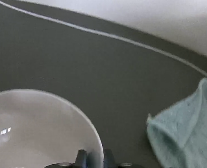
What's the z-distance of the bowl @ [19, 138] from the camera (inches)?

It's about 5.9 in away.

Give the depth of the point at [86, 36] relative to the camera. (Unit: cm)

Somewhere near 35.8 cm.

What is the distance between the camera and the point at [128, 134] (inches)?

Estimated at 8.8 in.

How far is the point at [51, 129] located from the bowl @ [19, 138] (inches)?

Looks like 1.1 in.

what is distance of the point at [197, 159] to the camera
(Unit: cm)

It's roughly 20.8 cm from the lens.

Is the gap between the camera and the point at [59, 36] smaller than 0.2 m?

no

